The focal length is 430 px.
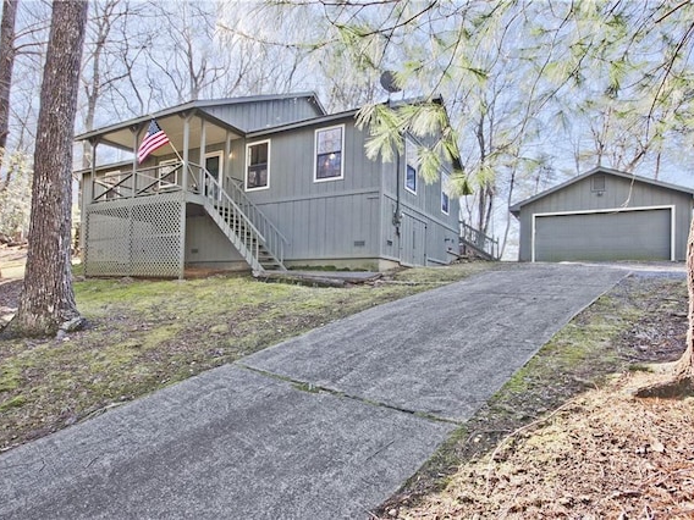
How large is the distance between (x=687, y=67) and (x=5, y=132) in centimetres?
1368

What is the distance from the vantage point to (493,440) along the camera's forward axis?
230 cm

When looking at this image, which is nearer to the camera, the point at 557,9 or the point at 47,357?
the point at 557,9

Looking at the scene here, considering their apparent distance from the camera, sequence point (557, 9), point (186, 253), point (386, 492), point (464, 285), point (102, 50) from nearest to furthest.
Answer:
point (386, 492) → point (557, 9) → point (464, 285) → point (186, 253) → point (102, 50)

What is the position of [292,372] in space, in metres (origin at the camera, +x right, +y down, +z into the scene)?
(-0.46, 0.96, 3.67)

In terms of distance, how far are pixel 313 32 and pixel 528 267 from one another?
8.65 m

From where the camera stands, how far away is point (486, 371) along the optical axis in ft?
10.8

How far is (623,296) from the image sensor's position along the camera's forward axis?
5.66 meters

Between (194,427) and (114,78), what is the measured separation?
20.4 m

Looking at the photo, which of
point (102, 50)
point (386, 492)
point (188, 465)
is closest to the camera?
point (386, 492)

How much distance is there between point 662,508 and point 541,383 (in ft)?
4.67

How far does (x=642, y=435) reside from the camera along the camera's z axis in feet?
6.71

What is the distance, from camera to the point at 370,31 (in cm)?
353

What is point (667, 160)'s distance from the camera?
17.7 feet

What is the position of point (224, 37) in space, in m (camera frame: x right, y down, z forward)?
(-0.95, -1.72, 3.36)

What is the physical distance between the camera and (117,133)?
12.2 meters

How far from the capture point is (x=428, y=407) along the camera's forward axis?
2819mm

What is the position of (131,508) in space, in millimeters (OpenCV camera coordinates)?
(-1024, 1183, 2077)

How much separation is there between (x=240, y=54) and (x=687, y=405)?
4.58 m

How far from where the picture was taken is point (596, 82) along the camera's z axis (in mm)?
3869

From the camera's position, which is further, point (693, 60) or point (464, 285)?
point (464, 285)

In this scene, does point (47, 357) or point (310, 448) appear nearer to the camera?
point (310, 448)

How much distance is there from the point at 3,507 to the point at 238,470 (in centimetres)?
118
